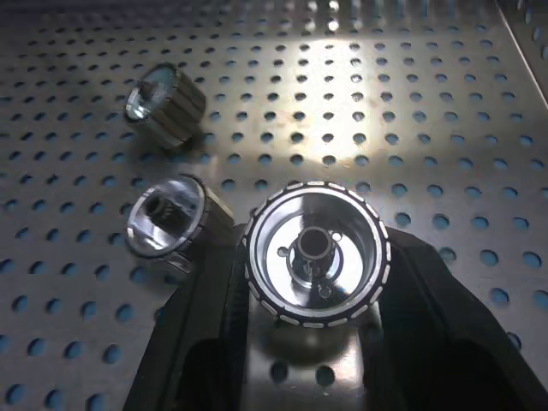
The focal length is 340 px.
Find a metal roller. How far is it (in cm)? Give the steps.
Location: (166, 104)
Endpoints: (141, 134), (192, 83)
Apparent span = √((192 - 141)² + (134 - 83)²) = 72 px
Real span ≈ 3.6 cm
Distance from the camera = focal length × real span / apparent span = 340 × 3.6 / 72 = 17.0 cm
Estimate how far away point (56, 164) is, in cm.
18.4
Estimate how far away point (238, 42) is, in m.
0.226
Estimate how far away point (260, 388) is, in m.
0.110
